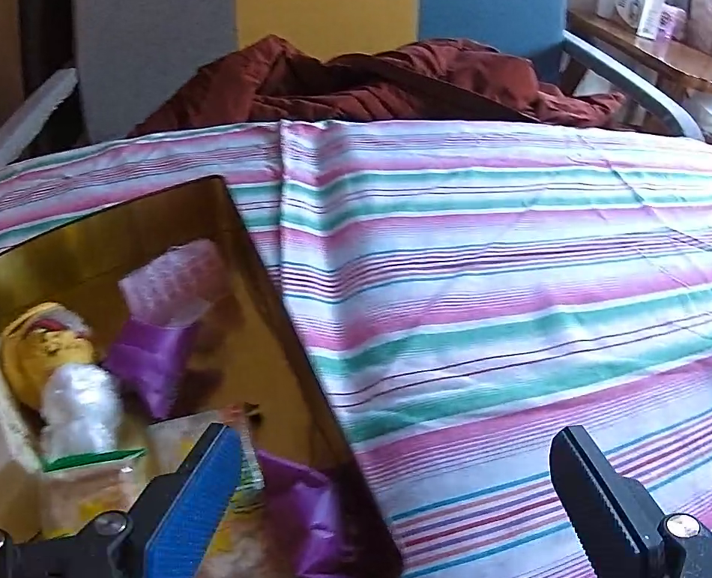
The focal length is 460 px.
**Question:** From where this photo was taken, how far away is the striped tablecloth seen at 546,243? Tell me briefly.
**Answer:** Its depth is about 0.343 m.

**Question:** Give me the depth of point 82,103. Tell me briefly.
**Answer:** 0.837 m, roughly.

**Question:** Give an estimate of the distance between the purple wrapper seen at 151,355 and the cluttered side table seen at 681,55. Tell me briefly.
**Answer:** Roughly 1.388 m.

**Question:** Quick sanity check: the purple wrapper seen at 151,355 more than 0.11 m out from the camera?
**Answer:** yes

